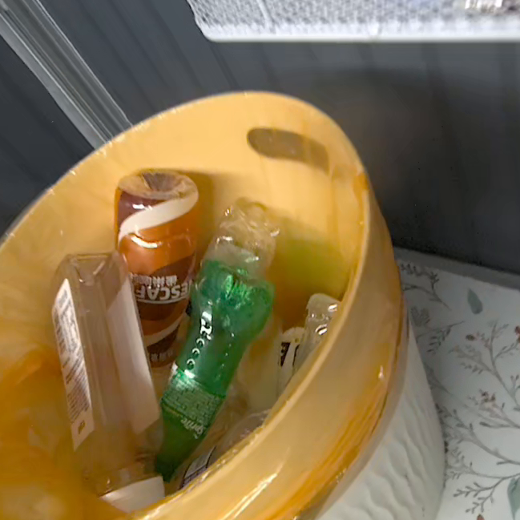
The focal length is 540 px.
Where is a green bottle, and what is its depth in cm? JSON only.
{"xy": [232, 294], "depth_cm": 35.2}
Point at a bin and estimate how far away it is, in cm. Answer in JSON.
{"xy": [307, 514], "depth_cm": 24.7}
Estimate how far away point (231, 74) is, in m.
0.541
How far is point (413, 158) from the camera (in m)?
0.506
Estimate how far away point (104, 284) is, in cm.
37.2
